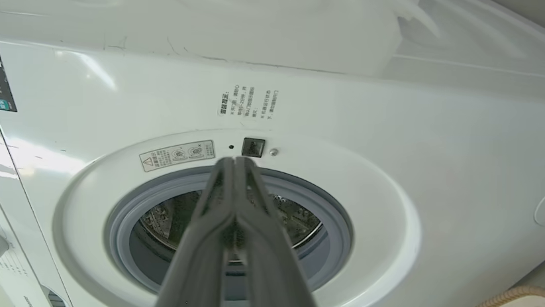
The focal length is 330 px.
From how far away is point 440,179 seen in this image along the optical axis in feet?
1.21

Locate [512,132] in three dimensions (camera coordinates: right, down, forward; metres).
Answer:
(0.227, -0.020, 0.336)

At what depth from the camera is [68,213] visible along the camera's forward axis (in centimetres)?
37.6

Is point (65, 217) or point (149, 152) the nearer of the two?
point (149, 152)

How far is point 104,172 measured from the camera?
1.114ft

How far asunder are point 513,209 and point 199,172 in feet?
1.23

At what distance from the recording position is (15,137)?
28.3 cm

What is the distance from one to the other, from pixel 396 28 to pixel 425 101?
14.7cm

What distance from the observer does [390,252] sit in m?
0.49

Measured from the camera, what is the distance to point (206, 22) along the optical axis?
1.030 ft

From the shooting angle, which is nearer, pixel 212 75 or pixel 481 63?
pixel 212 75

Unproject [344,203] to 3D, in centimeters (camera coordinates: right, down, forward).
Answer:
(8.5, 6.1, 41.5)

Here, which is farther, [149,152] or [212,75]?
[149,152]

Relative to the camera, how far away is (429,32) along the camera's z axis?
418 millimetres

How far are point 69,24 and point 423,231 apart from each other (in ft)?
1.46

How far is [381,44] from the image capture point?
350 mm

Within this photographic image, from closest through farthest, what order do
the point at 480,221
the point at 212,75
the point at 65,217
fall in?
the point at 212,75
the point at 65,217
the point at 480,221

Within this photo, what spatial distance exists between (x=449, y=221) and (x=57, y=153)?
1.468 feet

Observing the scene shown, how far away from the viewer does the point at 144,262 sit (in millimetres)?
500

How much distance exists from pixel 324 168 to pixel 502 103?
17.0 centimetres

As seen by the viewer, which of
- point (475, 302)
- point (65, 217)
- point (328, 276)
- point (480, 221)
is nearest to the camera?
point (65, 217)

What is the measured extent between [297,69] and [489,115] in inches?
7.32

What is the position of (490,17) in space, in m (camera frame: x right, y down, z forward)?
(0.346, -0.218, 0.556)
